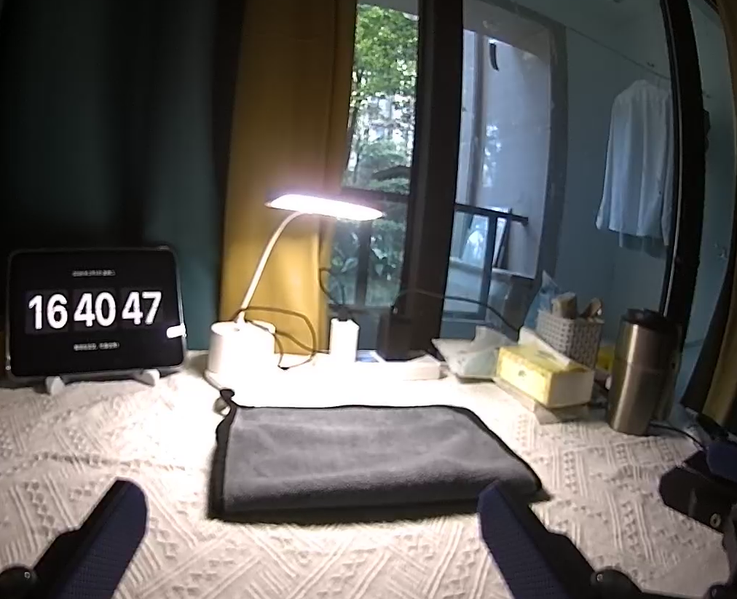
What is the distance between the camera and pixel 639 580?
25.4 cm

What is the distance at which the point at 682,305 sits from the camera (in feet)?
3.532

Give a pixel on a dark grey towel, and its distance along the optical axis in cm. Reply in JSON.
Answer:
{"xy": [363, 453], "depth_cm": 41.2}

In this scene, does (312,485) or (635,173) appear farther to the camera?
(635,173)

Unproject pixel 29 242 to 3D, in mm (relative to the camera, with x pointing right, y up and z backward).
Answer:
(-488, 105, -516)

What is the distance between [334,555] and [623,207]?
2.102 metres

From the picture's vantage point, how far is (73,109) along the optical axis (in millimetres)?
496

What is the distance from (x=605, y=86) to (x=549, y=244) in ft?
3.330

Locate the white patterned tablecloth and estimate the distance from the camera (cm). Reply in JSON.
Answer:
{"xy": [282, 594], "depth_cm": 23.0}

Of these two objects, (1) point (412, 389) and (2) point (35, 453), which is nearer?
(2) point (35, 453)

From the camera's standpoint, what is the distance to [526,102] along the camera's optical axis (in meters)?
2.500

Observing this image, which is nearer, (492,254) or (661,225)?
(661,225)

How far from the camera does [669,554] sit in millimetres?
281

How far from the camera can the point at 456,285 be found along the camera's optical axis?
286.6 centimetres

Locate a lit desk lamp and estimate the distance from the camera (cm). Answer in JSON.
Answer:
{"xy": [323, 205], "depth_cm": 47.4}

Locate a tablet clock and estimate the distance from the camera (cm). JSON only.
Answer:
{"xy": [95, 311], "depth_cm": 51.3}

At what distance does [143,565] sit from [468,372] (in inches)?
21.75

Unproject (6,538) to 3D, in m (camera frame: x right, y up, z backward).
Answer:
(-0.252, -0.160, -0.202)

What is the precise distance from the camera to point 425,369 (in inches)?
26.82

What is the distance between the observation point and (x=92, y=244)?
21.94 inches

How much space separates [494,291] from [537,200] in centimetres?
60.4
